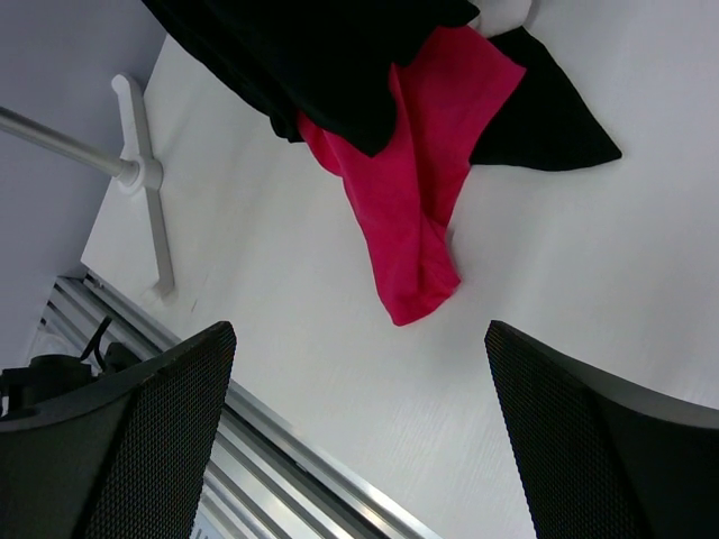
1. Given point (138, 44) and point (384, 245), return the one closer to the camera.
(A) point (384, 245) (B) point (138, 44)
A
2. Quick one: depth of point (558, 139)?
(A) 31.4 centimeters (B) 103.2 centimeters (C) 69.4 centimeters (D) 46.7 centimeters
A
3. i need the depth for point (85, 243)
(A) 23.9 centimeters (B) 40.6 centimeters (C) 68.9 centimeters (D) 14.1 centimeters
C
4. How far away from the viewer does point (498, 248) sit?
(A) 10.4 centimeters (B) 15.3 centimeters (C) 33.0 centimeters (D) 22.5 centimeters
C
5. What distance is point (563, 65) from the camera at?
(A) 16.6 centimeters (B) 32.8 centimeters (C) 23.3 centimeters (D) 11.8 centimeters
B
